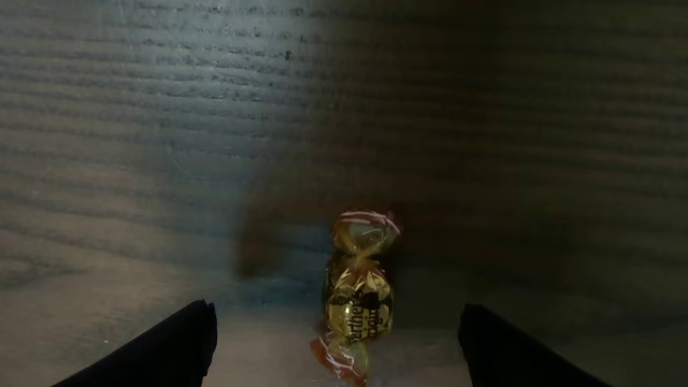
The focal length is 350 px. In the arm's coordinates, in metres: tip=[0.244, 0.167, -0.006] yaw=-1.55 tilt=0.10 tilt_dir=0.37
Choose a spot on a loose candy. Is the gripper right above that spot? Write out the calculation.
Loose candy: pixel (357, 296)
Going straight down, the gripper lands at: (343, 304)
Gap right in the picture ≈ 0.003 m
Gap up in the picture ≈ 0.004 m
Picture right, in the arm's axes = (cos(yaw), sin(yaw)) = (cos(-1.55), sin(-1.55)) = (0.021, -1.000)
Picture up, in the arm's axes = (-sin(yaw), cos(yaw)) = (1.000, 0.021)
Move = gap right × picture right + gap up × picture up = 0.003 × (0.021, -1.000) + 0.004 × (1.000, 0.021) = (0.004, -0.003) m
Target = tip + move = (0.244, 0.167) + (0.004, -0.003) = (0.248, 0.164) m
Distance to move = √(0.004² + (-0.003)²) = 0.005 m
Lined up (within 0.02 m)? 0.005 < 0.02, so yes
